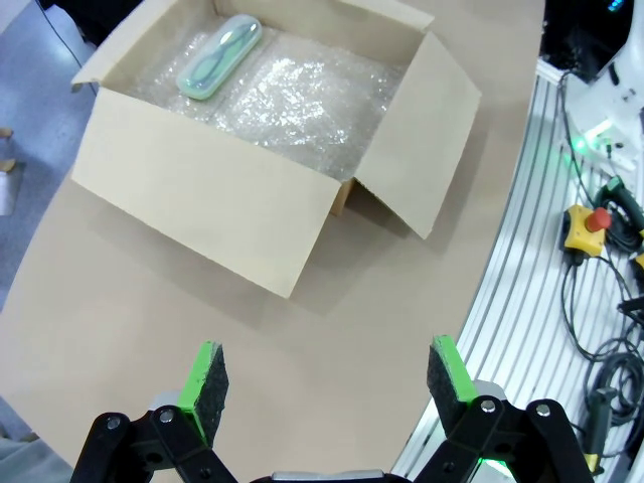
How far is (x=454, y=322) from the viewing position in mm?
419

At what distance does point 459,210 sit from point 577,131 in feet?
1.611

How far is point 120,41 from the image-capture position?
0.406 m

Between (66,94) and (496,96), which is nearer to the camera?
(496,96)

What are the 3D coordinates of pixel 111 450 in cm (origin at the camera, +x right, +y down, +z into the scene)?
(-5.6, 5.4, 7.5)

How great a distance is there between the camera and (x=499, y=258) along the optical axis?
0.588 metres

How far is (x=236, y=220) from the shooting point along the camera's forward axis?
0.367 meters

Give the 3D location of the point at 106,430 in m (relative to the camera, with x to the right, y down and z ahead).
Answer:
(-0.062, 0.053, 0.083)

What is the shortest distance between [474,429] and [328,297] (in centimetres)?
34.1

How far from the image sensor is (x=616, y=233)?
1.953ft

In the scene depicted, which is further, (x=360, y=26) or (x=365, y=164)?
(x=360, y=26)

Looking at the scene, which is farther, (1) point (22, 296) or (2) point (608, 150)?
(2) point (608, 150)

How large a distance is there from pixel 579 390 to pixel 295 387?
539 mm

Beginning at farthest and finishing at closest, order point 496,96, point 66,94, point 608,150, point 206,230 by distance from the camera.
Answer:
point 66,94
point 608,150
point 496,96
point 206,230

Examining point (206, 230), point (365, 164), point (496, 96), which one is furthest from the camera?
point (496, 96)

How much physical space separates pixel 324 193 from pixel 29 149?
6.572 feet

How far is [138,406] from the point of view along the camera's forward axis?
38.6 centimetres

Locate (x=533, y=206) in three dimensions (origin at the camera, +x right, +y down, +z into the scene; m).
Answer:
(0.407, -0.077, 0.616)

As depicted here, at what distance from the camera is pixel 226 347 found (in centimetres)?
40.7

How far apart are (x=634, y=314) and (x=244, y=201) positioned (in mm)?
750

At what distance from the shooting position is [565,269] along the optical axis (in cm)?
58.7

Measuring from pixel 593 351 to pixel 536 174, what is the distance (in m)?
0.370

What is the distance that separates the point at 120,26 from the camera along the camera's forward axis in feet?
1.366
